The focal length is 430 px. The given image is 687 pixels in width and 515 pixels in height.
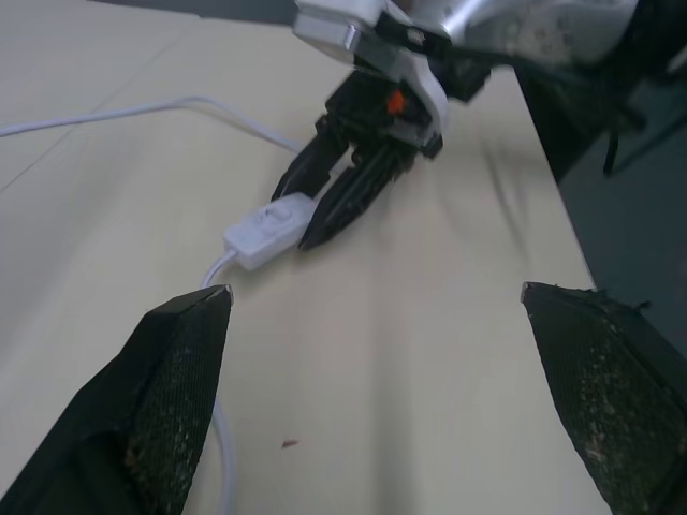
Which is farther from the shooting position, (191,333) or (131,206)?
(131,206)

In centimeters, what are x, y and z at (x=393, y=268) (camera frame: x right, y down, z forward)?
(2.8, 0.6, 24.1)

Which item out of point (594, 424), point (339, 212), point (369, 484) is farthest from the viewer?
point (339, 212)

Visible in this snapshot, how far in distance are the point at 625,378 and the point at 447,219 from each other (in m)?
0.220

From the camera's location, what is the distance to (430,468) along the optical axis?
17.3cm

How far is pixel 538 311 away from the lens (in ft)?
0.314

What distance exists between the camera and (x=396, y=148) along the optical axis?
240 millimetres

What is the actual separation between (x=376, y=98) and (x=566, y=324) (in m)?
0.175

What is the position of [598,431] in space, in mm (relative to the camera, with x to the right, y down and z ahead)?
(44, 30, 72)

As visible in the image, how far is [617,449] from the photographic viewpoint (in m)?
0.067

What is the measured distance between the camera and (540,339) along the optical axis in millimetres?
95

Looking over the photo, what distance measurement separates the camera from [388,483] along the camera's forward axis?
167 millimetres

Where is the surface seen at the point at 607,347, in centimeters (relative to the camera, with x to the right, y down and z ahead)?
(4.4, 1.5, 7.0)

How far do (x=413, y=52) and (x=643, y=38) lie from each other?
14.6 cm

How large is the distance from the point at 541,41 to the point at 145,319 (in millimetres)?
258

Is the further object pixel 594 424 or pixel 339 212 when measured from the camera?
pixel 339 212

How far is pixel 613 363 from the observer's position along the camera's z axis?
0.068m

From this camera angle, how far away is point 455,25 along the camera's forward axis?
20.9 cm

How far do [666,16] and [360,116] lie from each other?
0.569 feet

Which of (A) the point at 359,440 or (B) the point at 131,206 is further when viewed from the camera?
(B) the point at 131,206

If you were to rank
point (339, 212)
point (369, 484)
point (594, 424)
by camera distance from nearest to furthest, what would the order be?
point (594, 424) → point (369, 484) → point (339, 212)

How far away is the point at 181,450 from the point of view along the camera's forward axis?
0.071 metres
